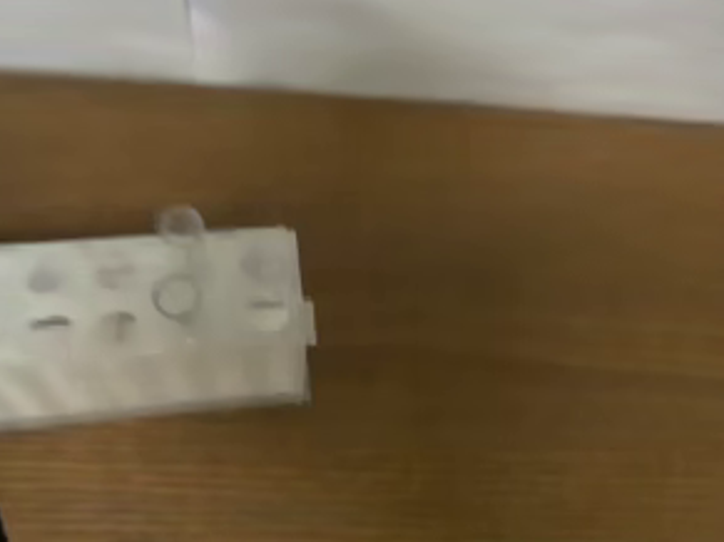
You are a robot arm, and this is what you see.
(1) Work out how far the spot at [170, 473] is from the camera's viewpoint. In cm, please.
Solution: roughly 39.3cm
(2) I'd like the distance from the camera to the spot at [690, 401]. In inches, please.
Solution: roughly 17.0in
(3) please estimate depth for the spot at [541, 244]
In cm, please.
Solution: roughly 46.4cm
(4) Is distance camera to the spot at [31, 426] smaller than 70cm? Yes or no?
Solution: yes
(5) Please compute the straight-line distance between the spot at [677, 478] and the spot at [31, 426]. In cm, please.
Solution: roughly 32.3cm
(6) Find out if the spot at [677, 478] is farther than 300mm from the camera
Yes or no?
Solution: yes
